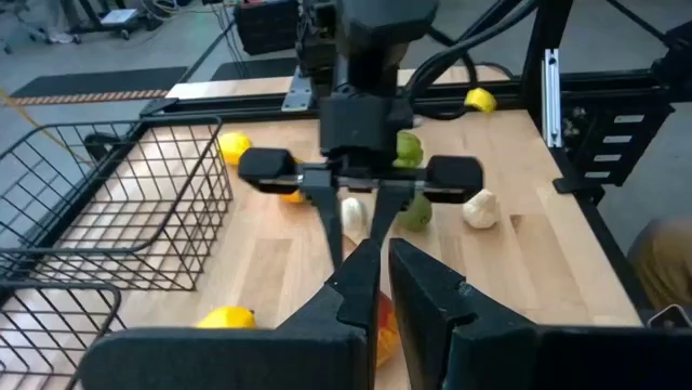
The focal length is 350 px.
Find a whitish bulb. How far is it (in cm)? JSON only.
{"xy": [481, 207], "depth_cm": 42.8}
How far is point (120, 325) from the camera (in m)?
0.394
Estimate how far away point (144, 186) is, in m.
0.565
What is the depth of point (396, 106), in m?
0.248
